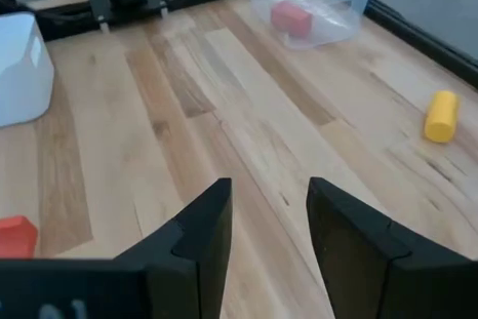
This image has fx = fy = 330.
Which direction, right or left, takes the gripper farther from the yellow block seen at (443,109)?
left

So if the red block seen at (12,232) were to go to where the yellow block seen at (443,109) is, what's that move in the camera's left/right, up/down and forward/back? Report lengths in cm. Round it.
right: 43 centimeters, then up: 12 centimeters, then forward: 8 centimeters

